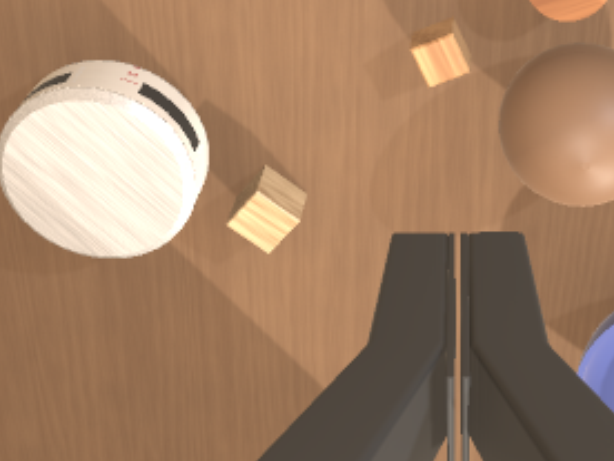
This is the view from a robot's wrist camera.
**Question:** I'm checking: the block at (268, 210) further than 40 cm from the camera? Answer yes or no.
**Answer:** Yes

**Question:** I'm checking: the ball at (581, 123) further than 26 cm from the camera? Answer yes or no.
**Answer:** Yes

**Question:** I'm checking: the spot at pixel (221, 23) further than 29 cm from the camera? Answer yes or no.
**Answer:** Yes

**Question:** I'm checking: the cube at (441, 52) further than 30 cm from the camera? Answer yes or no.
**Answer:** Yes

